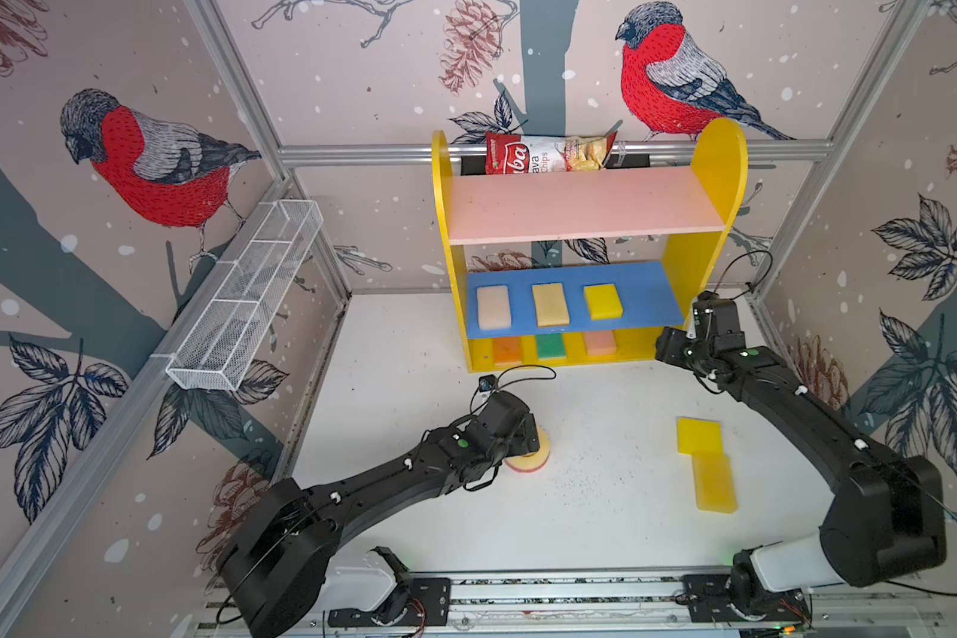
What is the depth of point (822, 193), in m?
1.004
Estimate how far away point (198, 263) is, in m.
0.758
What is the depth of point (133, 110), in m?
0.632
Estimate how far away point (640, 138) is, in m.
0.954
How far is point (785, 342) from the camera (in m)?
1.156
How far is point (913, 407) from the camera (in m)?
0.768
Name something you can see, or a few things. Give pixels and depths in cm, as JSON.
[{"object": "salmon orange sponge", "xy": [599, 343], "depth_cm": 106.7}, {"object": "green scrub sponge", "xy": [549, 346], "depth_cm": 107.8}, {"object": "pale yellow sponge", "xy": [552, 308], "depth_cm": 98.0}, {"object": "small yellow square sponge", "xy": [603, 301], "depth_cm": 98.5}, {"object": "red cassava chips bag", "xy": [505, 153], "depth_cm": 87.9}, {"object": "white wire mesh basket", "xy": [225, 342], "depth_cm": 72.5}]
